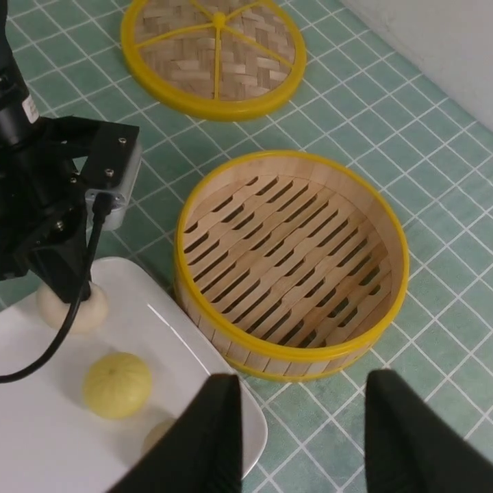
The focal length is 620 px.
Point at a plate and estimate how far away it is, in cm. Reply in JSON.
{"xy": [9, 437], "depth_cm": 50.2}
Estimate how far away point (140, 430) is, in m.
0.525
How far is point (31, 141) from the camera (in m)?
0.416
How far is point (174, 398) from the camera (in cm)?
54.4
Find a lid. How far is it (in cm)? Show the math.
Location: (213, 50)
Edge pixels: (127, 60), (305, 60)
Size in the image = 305 - 127 = 178 px
Actual size ≈ 21.7 cm
Distance from the camera = focal length · actual size / size in the image = 620 · 21.7 / 178 = 75.6 cm
